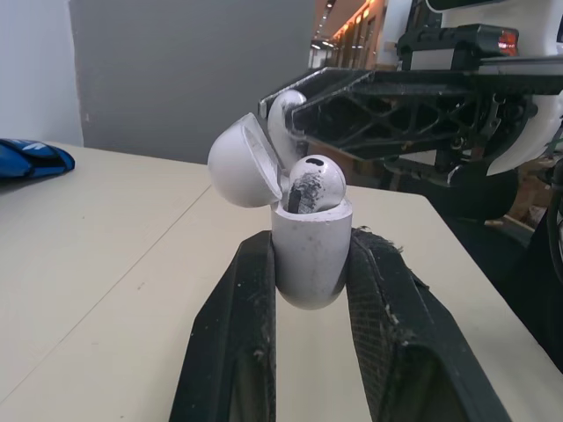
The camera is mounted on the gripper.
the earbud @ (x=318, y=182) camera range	8 cm.
